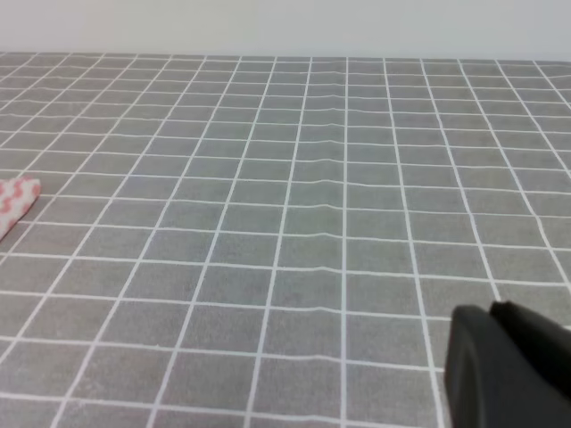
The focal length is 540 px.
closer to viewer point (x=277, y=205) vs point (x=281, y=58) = point (x=277, y=205)
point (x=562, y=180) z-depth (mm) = 461
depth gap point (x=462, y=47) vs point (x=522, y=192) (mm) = 265
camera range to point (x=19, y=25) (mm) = 752
